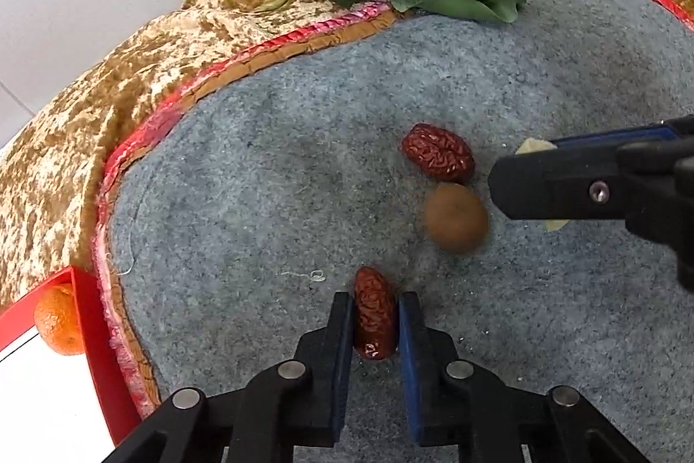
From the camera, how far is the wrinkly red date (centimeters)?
11.2 centimetres.
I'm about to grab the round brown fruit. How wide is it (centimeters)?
2.4 centimetres.
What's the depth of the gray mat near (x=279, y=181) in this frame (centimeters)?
13.5 centimetres.
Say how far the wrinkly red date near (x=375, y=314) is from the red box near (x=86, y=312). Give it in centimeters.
12.1 centimetres.
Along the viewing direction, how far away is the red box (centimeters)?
10.4 centimetres.
